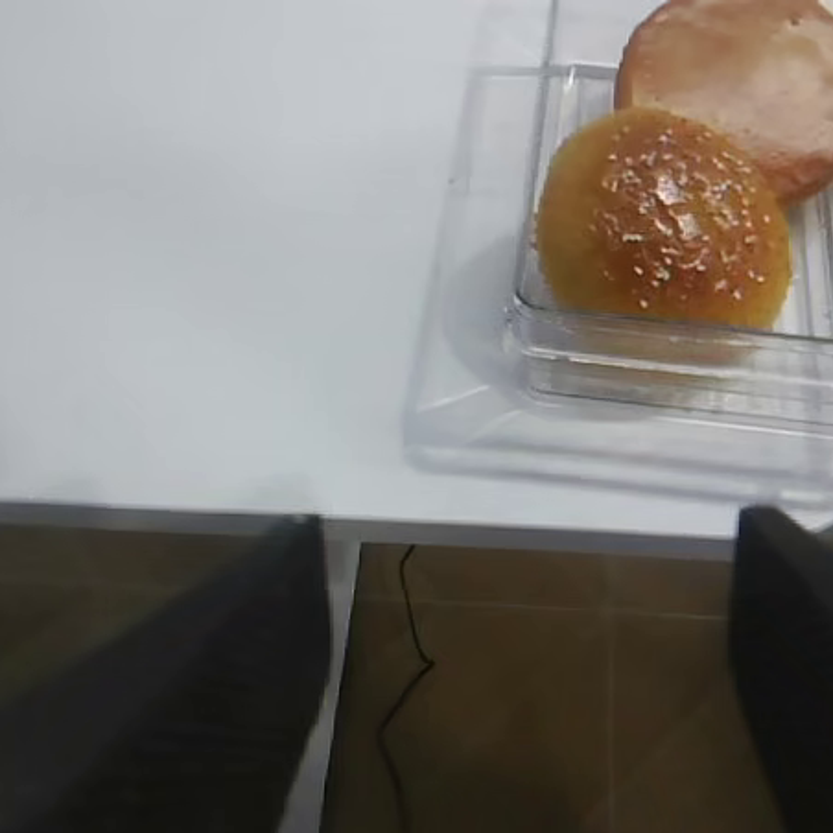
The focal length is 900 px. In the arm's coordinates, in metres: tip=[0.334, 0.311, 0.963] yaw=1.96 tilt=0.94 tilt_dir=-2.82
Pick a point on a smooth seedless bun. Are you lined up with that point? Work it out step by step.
Smooth seedless bun: pixel (752, 85)
Spot straight below the gripper: (473, 791)
Gap right in the picture ≈ 0.100 m
Gap up in the picture ≈ 0.241 m
Picture right, in the arm's axes = (cos(yaw), sin(yaw)) = (cos(1.96), sin(1.96)) = (-0.379, 0.925)
Picture up, in the arm's axes = (-sin(yaw), cos(yaw)) = (-0.925, -0.379)
Move = gap right × picture right + gap up × picture up = 0.100 × (-0.379, 0.925) + 0.241 × (-0.925, -0.379) = (-0.261, 0.001) m
New position = tip + move = (0.334, 0.311) + (-0.261, 0.001) = (0.073, 0.312) m
Length of the move = √((-0.261)² + 0.001²) = 0.261 m
Lined up (within 0.02 m)? 0.261 ≥ 0.02, so no
